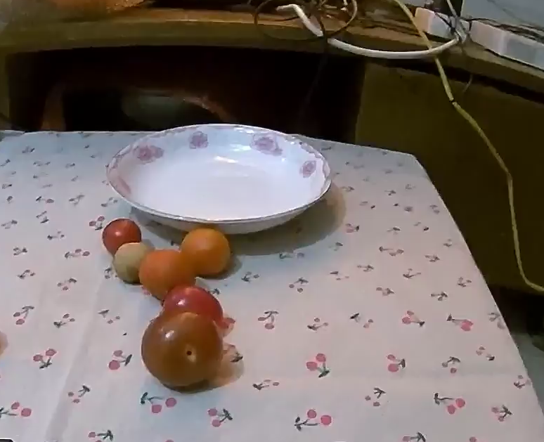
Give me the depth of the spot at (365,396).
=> 266 mm
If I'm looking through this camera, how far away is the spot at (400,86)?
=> 545 mm
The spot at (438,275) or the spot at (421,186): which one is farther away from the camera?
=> the spot at (421,186)
